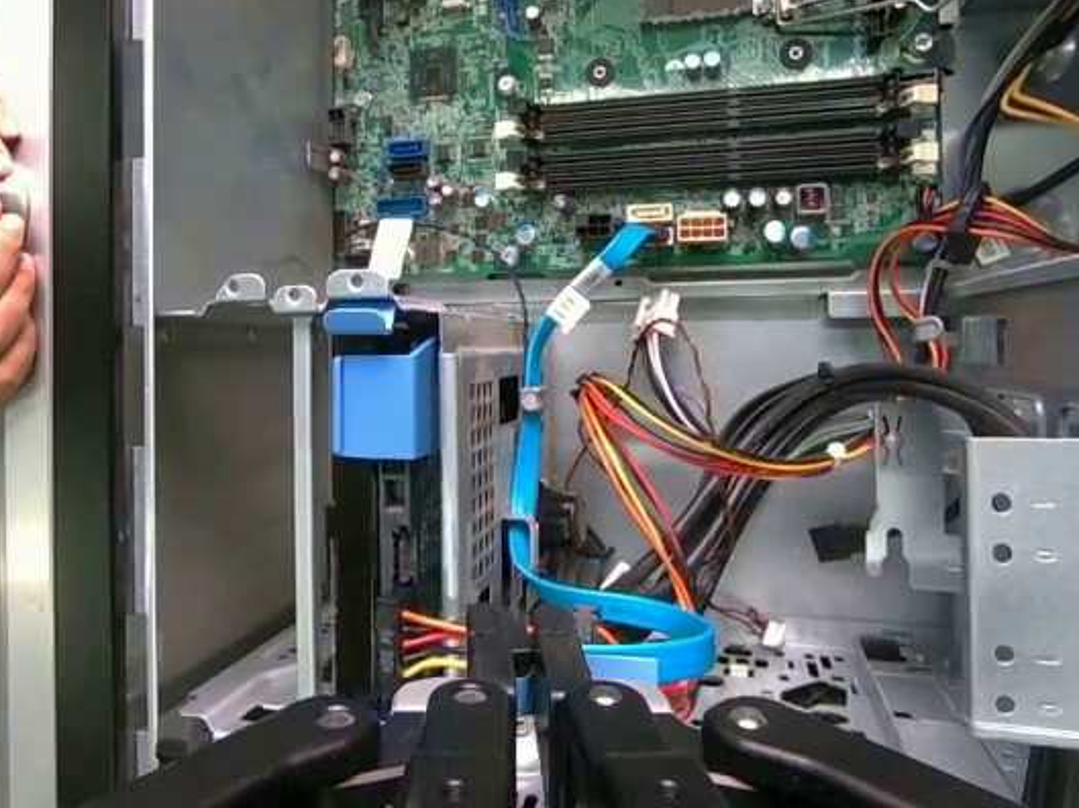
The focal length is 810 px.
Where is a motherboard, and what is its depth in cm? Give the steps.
Location: (604, 31)
Opposite edges: (335, 52), (933, 52)
Size in pixels = 933 - 335 = 598 px
Actual size ≈ 24.1 cm
Distance from the camera = focal length · actual size / size in pixels = 810 · 24.1 / 598 = 32.6 cm
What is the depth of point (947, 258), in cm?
28.1
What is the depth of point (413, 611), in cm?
20.4
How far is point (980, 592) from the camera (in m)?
0.162
